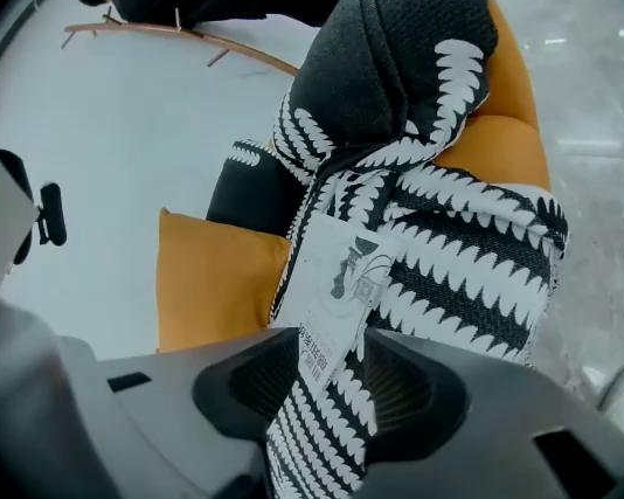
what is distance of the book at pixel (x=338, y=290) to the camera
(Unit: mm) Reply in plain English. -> The book at pixel (x=338, y=290) has a depth from the camera of 247 mm.
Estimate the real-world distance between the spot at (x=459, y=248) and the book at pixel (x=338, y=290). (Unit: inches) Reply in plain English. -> In the real scene, the spot at (x=459, y=248) and the book at pixel (x=338, y=290) are separated by 6.4 in, point to point.
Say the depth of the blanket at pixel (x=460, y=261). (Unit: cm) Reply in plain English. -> The blanket at pixel (x=460, y=261) appears at a camera distance of 13.4 cm.
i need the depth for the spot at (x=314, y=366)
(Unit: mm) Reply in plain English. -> From the viewpoint of this photo, the spot at (x=314, y=366) is 252 mm away.
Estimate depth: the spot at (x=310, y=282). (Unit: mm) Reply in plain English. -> In camera coordinates, the spot at (x=310, y=282) has a depth of 305 mm.
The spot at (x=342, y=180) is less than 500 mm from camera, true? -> Yes
